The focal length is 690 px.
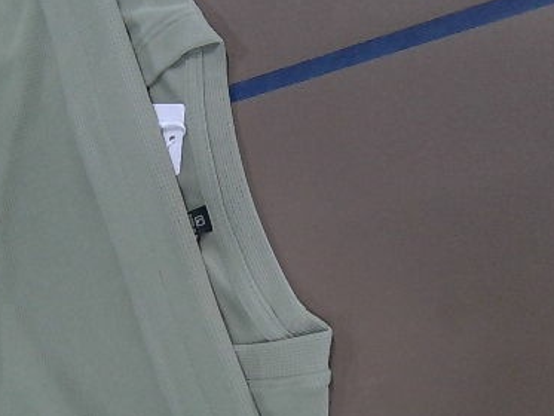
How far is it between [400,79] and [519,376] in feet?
0.493

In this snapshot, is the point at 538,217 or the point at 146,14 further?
the point at 146,14

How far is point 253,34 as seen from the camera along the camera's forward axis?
365mm

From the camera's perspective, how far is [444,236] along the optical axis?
320mm

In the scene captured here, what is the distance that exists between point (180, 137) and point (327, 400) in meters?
0.157

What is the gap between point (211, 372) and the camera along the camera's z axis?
354mm

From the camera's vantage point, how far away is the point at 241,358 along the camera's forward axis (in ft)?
1.146

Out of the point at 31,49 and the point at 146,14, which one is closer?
the point at 146,14

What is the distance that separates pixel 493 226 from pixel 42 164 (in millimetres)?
256

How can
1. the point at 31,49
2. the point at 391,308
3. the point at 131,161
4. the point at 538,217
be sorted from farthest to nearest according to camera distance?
the point at 31,49, the point at 131,161, the point at 391,308, the point at 538,217

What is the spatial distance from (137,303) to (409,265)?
148 mm

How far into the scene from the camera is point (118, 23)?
396mm

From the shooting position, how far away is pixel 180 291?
361 mm

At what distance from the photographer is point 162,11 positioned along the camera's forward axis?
0.384 metres

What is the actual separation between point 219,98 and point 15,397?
21.0 centimetres

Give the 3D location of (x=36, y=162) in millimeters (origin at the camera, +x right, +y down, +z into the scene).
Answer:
(-140, -26, 409)

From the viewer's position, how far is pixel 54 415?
0.392 m

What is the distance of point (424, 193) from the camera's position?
0.325 meters

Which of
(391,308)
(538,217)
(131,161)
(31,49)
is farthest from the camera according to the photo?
(31,49)

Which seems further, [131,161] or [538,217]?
[131,161]

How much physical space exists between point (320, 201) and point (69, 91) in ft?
0.544

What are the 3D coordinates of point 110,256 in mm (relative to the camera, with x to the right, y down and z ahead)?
(-91, 27, 382)

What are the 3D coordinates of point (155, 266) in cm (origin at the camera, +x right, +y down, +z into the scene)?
(-6.4, 3.1, 36.8)
